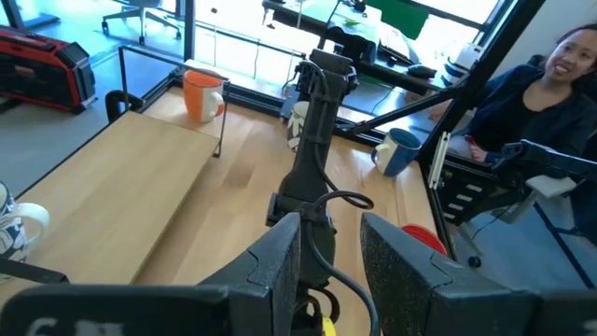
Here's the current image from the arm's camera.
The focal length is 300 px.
left/right + up/down from the tool axis to the patterned white mug seen at (17, 245)
Use cm. Reply in plain English.
Answer:
Depth aside, aligning with the patterned white mug seen at (17, 245) needs a move of 31.5 cm to the left and 12.9 cm down.
Along the gripper's forward direction, how far do the fingertips have left to the patterned white mug seen at (17, 245) in cm? Reply in plain English.
Answer:
In the gripper's forward direction, the gap from the tips to the patterned white mug seen at (17, 245) measures 17.6 cm.
Sideways adjustment for the white handle seen at (28, 210) in cm? Reply in plain English.
Answer:
To line the gripper up with the white handle seen at (28, 210), it needs to move 28.9 cm to the left.
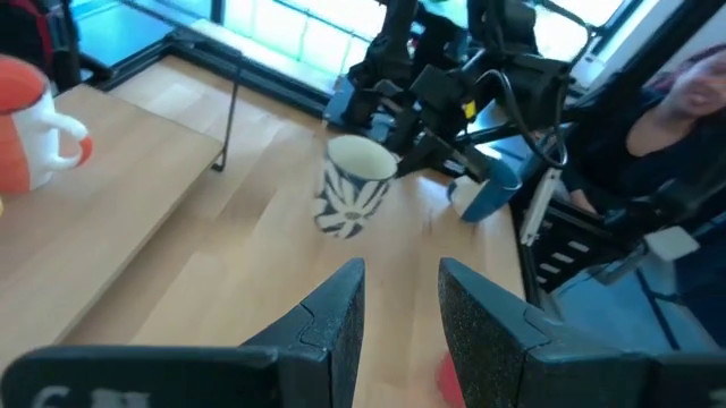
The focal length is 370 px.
left/right + up/down from the tool axis to the orange mug seen at (31, 120)
Use cm. Reply in plain English.
Answer:
Depth aside, aligning with the orange mug seen at (31, 120) needs a move of 29.1 cm to the left and 2.0 cm up.
Along the gripper's forward direction, how far do the fingertips have left to the orange mug seen at (31, 120) in cm? Reply in plain English.
Answer:
In the gripper's forward direction, the gap from the tips to the orange mug seen at (31, 120) measures 21.3 cm.
Sideways adjustment for the handle seen at (59, 120) in cm? Reply in plain English.
Answer:
To line the gripper up with the handle seen at (59, 120), it needs to move 28.1 cm to the left.
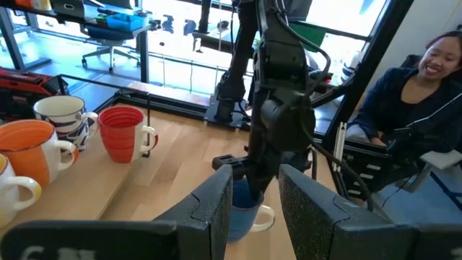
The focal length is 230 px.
left/right + up/down from the tool axis to the handle seen at (258, 227)
Use cm. Reply in plain English.
Answer:
Depth aside, aligning with the handle seen at (258, 227) needs a move of 4.2 cm to the right and 29.5 cm down.
Along the gripper's forward direction, how far do the fingertips have left to the orange mug seen at (37, 158) in cm? Reply in plain English.
Answer:
In the gripper's forward direction, the gap from the tips to the orange mug seen at (37, 158) measures 24.2 cm.
Sideways adjustment for the orange mug seen at (37, 158) in cm? Reply in plain English.
Answer:
To line the gripper up with the orange mug seen at (37, 158), it needs to move 33.0 cm to the left.
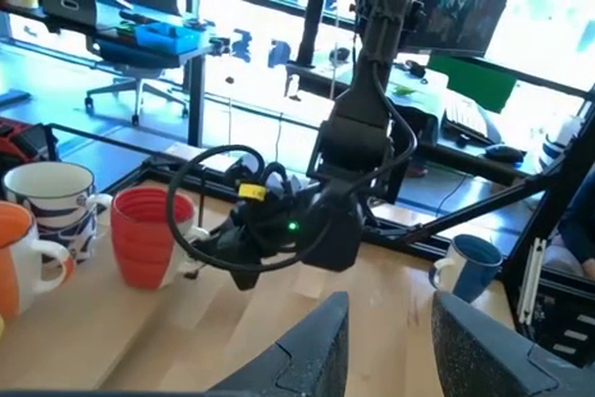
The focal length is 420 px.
Along the gripper's forward direction, how far do the fingertips have left to the red mug seen at (151, 258) in cm? Reply in plain English.
Answer:
In the gripper's forward direction, the gap from the tips to the red mug seen at (151, 258) measures 34.2 cm.
Sideways adjustment for the red mug seen at (151, 258) in cm? Reply in plain English.
Answer:
To line the gripper up with the red mug seen at (151, 258), it needs to move 24.2 cm to the left.
